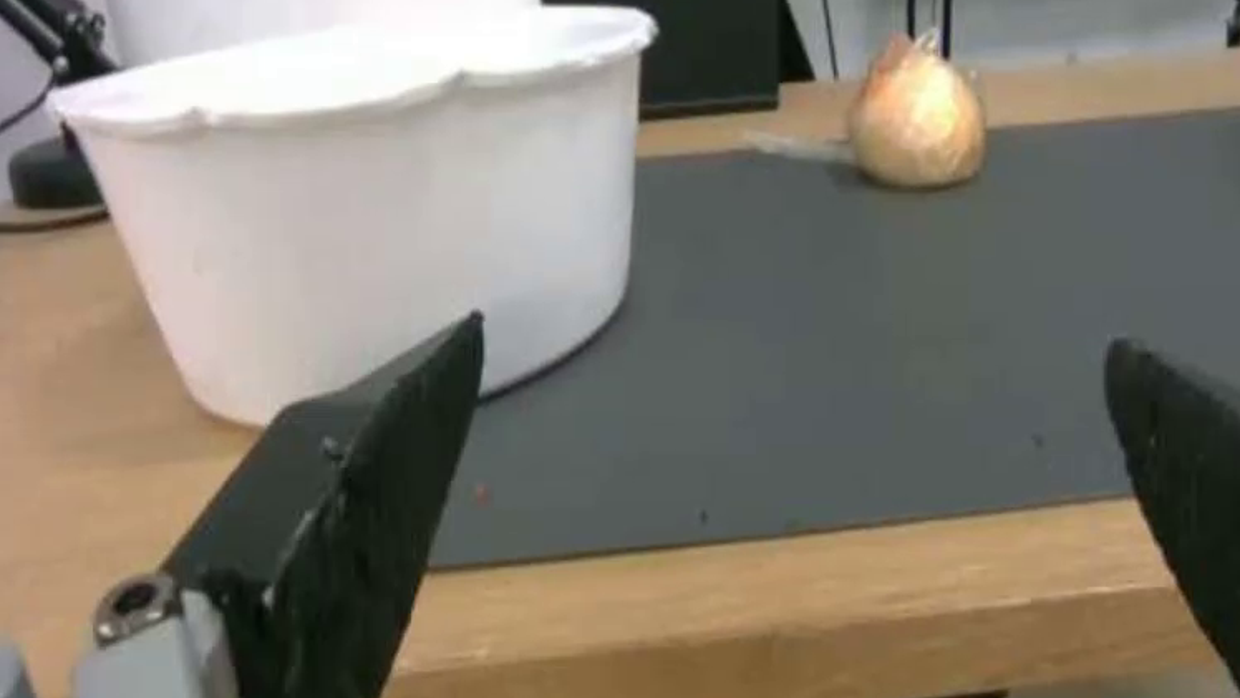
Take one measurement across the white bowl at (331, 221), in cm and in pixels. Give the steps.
Physical size: about 18.5 cm
Endpoints: (129, 251), (632, 178)
Size in the image = sqrt((632 - 129)^2 + (251 - 178)^2) = 508 px
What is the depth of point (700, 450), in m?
0.280
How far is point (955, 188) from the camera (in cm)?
49.2
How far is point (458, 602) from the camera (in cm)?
23.4
